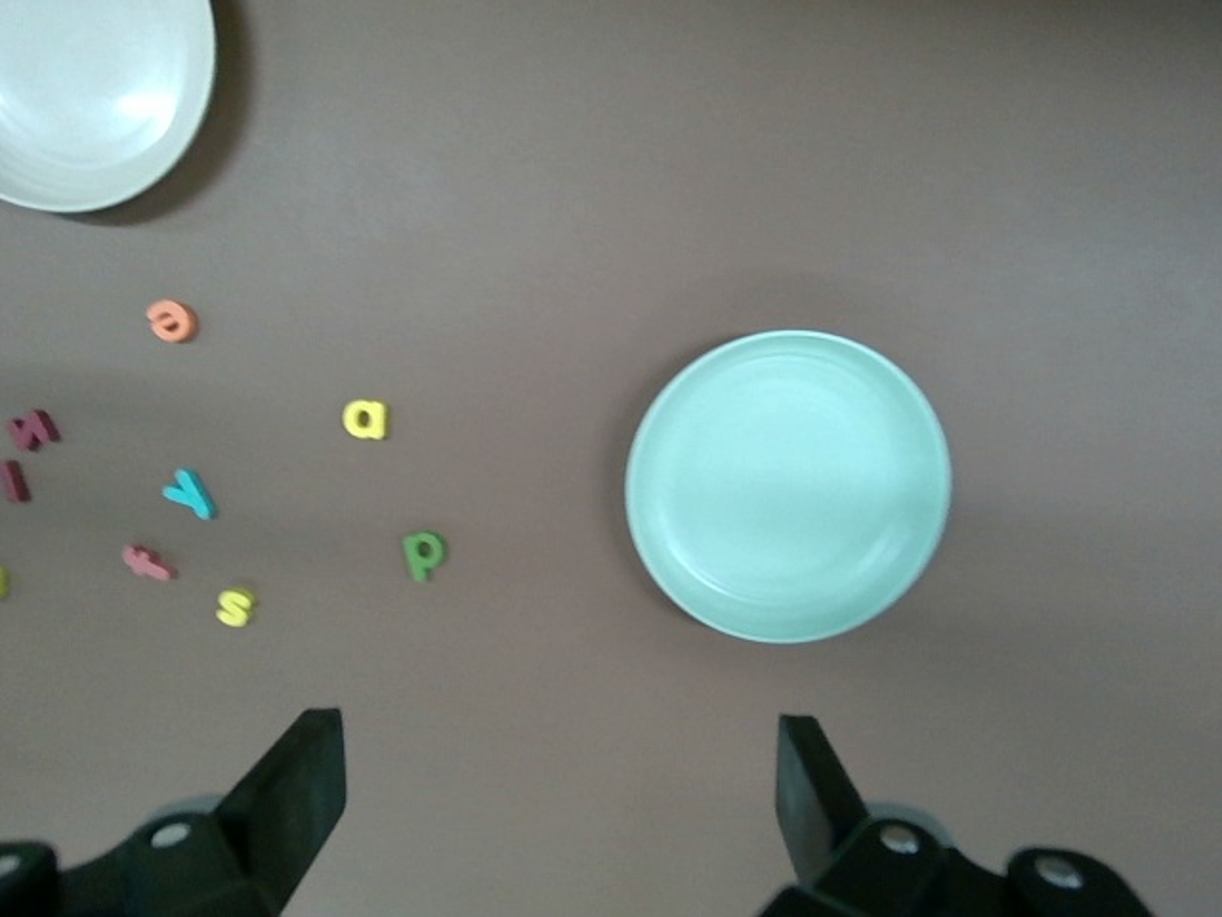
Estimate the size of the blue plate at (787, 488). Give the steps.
Real span ≈ 20.0 cm
Edges: (627, 486), (949, 486)
Span in the image = 949 - 627 = 322 px
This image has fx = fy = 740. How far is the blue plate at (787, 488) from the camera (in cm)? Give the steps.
Depth = focal length × real span / span in the image = 740 × 20.0 / 322 = 46.0 cm
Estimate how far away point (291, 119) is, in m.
0.451
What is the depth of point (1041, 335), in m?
0.462
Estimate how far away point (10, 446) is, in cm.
49.4
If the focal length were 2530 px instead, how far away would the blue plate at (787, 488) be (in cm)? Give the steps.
Depth = focal length × real span / span in the image = 2530 × 20.0 / 322 = 157.1 cm
